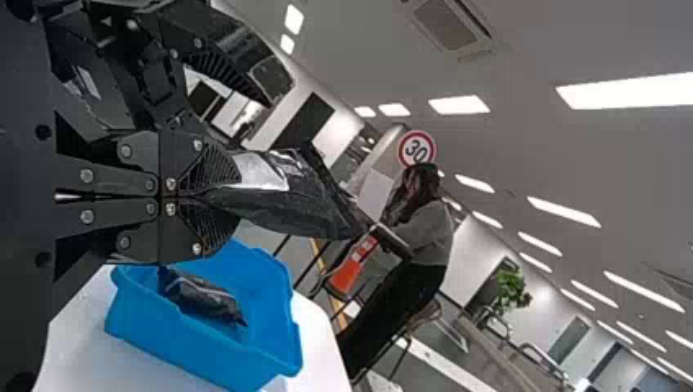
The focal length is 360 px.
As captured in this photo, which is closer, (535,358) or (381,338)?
(381,338)

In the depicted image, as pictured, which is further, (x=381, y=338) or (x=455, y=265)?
(x=455, y=265)

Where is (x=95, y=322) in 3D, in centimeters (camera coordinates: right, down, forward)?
(-27.5, 13.8, 37.8)

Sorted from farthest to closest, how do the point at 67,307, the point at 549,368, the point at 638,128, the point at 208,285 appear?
the point at 549,368 → the point at 638,128 → the point at 208,285 → the point at 67,307

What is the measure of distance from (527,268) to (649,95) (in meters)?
5.349

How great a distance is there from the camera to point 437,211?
2.112m

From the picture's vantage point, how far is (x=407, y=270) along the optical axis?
2.094 meters

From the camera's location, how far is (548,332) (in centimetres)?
664.2

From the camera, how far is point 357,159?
724.2 cm

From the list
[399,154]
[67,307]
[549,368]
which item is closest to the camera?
[67,307]

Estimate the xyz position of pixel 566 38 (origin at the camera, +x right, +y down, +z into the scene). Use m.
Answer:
(1.543, -1.125, 2.525)

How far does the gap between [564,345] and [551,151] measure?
4.594m

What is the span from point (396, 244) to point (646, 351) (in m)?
7.210

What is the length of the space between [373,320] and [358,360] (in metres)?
0.266

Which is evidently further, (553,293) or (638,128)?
(553,293)

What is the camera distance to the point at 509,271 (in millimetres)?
6919

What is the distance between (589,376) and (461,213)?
369.1 centimetres

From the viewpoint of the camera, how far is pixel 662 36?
2067mm

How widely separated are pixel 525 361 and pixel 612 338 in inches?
66.11

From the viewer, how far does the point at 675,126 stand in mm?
2537

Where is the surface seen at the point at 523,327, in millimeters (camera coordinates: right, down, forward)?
(3297, 2547, 6743)

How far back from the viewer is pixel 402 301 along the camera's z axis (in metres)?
2.093

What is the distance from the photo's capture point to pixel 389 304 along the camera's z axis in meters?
2.106
